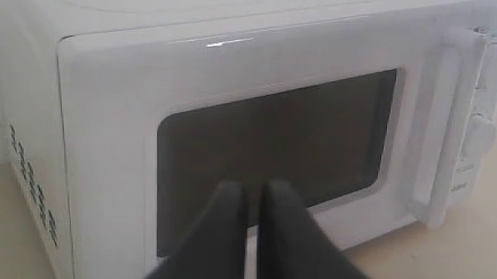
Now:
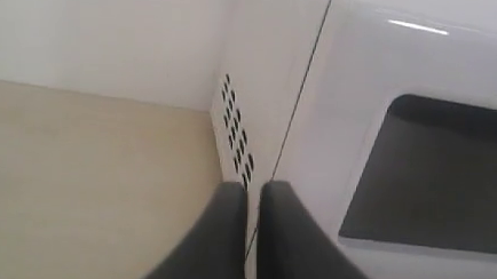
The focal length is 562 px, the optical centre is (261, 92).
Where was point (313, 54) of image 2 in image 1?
[62, 108]
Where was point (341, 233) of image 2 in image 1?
[159, 255]
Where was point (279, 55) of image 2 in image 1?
[40, 108]
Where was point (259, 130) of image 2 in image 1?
[49, 187]
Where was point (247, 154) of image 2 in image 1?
[48, 212]
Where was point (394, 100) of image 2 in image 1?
[160, 124]
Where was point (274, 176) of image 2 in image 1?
[73, 234]
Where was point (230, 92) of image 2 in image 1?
[18, 144]
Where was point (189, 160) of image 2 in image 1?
[2, 226]
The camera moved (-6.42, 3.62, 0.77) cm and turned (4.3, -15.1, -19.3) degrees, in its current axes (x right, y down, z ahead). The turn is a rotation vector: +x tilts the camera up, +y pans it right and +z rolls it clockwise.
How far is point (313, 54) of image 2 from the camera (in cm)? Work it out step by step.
In image 1: (62, 108)
Lens distortion: small
Without the rotation = (62, 108) rotated by (-4.3, 15.1, 19.3) degrees = (214, 109)
Shift in x = 214 - 313 = -99 px
Pixels from centre = 214 - 261 = -47 px
Depth = (focal length * move right - pixels from centre * move ahead) / shift = (562 * (-6.42) - (-47) * 0.77) / (-99) = (-3608.04 - (-36.19)) / (-99) = -3571.85 / (-99) = 36.1 cm
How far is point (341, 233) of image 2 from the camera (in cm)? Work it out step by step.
In image 1: (159, 255)
Lens distortion: small
Without the rotation = (159, 255) rotated by (-4.3, 15.1, 19.3) degrees = (250, 278)
Shift in x = 250 - 341 = -91 px
Pixels from centre = 250 - 261 = -11 px
Depth = (focal length * move right - pixels from centre * move ahead) / shift = (562 * (-6.42) - (-11) * 0.77) / (-91) = (-3608.04 - (-8.47)) / (-91) = -3599.57 / (-91) = 39.6 cm
